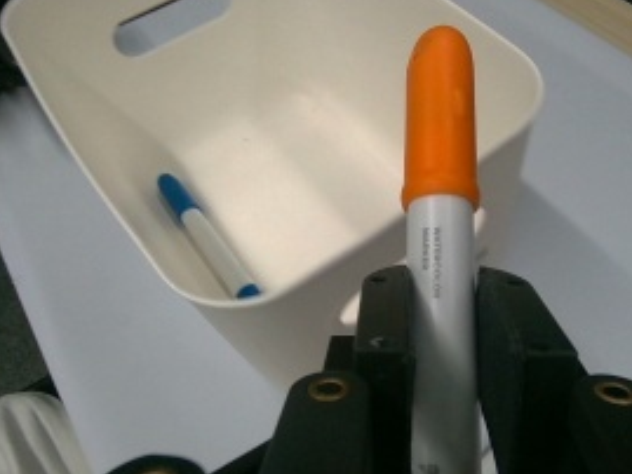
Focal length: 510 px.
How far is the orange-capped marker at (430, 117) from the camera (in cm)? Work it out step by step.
Real span ~ 1.6 cm
Opposite edges: (407, 117), (473, 117)
Apparent span = 473 - 407 = 66 px
Depth = focal length * real span / apparent span = 510 * 1.6 / 66 = 12.4 cm
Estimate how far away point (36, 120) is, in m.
0.44
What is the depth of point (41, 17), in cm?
28.5
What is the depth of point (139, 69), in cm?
34.1
